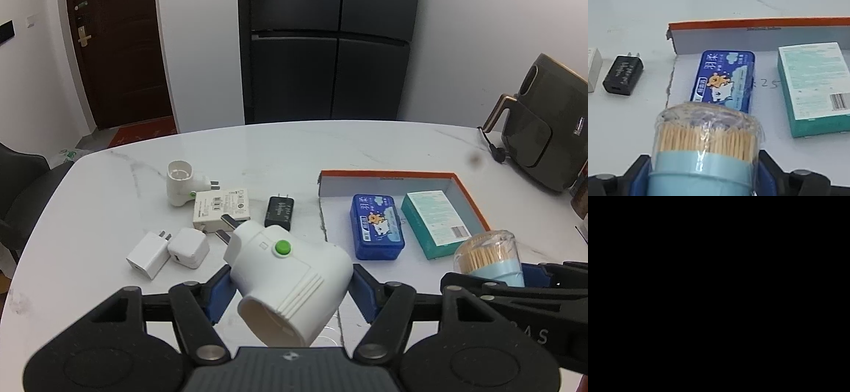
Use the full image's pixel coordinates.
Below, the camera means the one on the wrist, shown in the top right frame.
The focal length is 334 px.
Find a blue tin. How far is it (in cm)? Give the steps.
Location: (726, 80)
Endpoints: (697, 70), (753, 83)
Size in the image = √((753 − 697)² + (83 − 70)²) = 57 px
Real size ≈ 6.0 cm
Distance = focal length × real size ÷ size in the image = 334 × 6.0 ÷ 57 = 35.2 cm
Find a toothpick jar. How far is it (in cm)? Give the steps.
Location: (705, 160)
Endpoints: (649, 173), (754, 186)
Size in the image = √((754 − 649)² + (186 − 173)²) = 106 px
Real size ≈ 3.9 cm
Distance = focal length × real size ÷ size in the image = 334 × 3.9 ÷ 106 = 12.3 cm
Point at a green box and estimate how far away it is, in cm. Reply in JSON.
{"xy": [821, 89], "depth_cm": 30.8}
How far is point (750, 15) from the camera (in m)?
0.456
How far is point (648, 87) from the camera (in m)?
0.390
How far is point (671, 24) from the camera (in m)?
0.385
